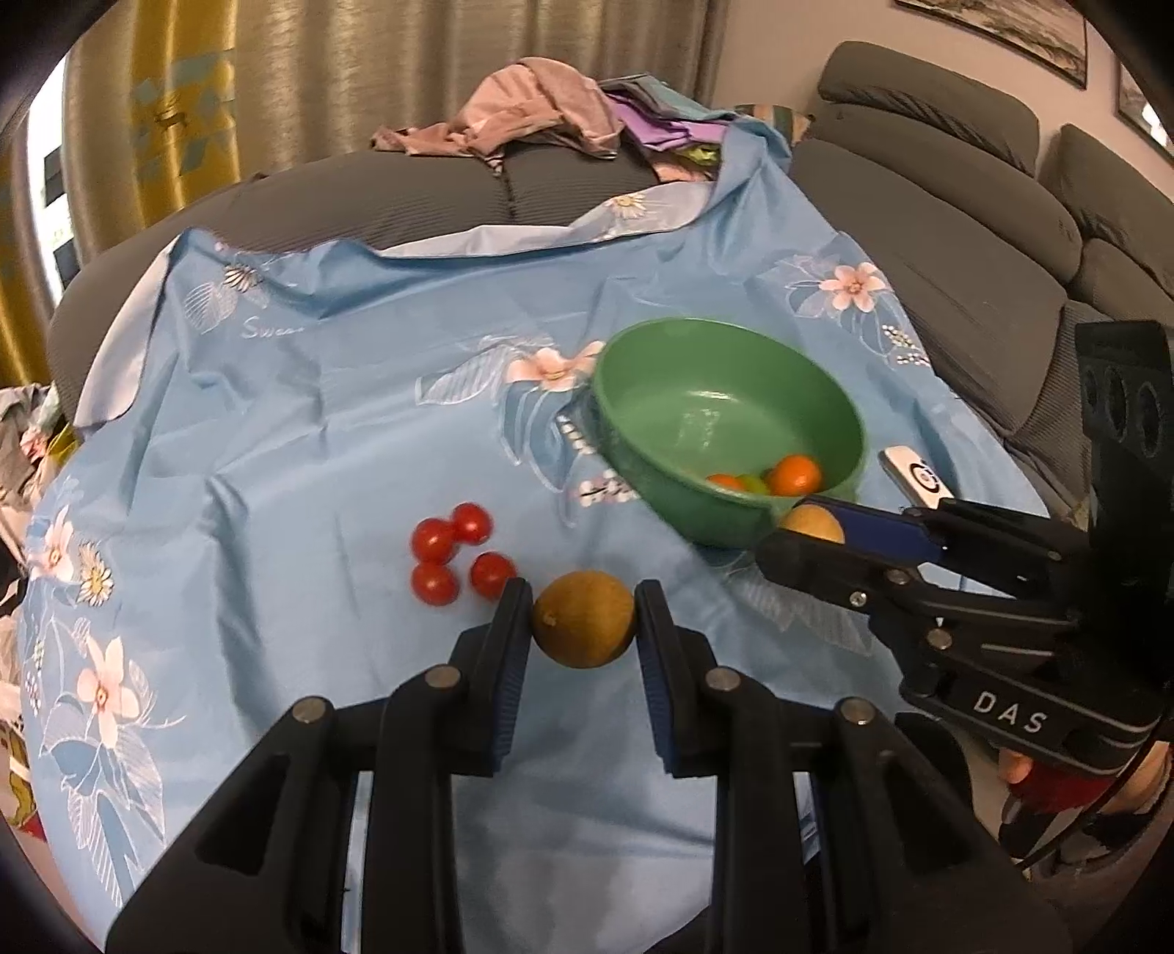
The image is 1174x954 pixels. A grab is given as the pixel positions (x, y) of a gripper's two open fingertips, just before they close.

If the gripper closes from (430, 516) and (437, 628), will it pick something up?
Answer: Yes

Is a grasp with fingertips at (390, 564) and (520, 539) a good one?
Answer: Yes

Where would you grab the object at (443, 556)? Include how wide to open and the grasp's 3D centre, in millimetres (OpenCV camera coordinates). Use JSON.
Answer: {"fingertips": [[405, 538], [469, 561]], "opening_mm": 49, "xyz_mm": [-98, 45, 276]}

